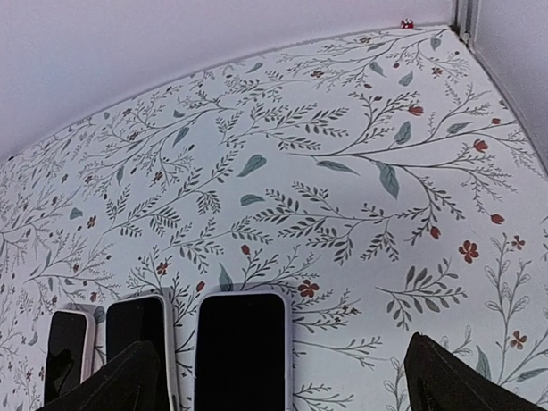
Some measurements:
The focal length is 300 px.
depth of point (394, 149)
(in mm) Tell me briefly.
Point (394, 149) sits about 258 millimetres away.

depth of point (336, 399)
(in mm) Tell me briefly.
Point (336, 399) sits about 176 millimetres away.

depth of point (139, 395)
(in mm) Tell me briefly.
Point (139, 395) sits about 82 millimetres away.

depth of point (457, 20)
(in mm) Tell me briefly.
Point (457, 20) sits about 338 millimetres away.

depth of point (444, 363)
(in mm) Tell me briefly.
Point (444, 363) sits about 71 millimetres away.

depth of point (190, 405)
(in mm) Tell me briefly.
Point (190, 405) sits about 198 millimetres away.

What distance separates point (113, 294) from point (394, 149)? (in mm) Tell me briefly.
Estimated: 305 millimetres.

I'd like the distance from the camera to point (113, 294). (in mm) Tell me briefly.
Point (113, 294) sits about 270 millimetres away.

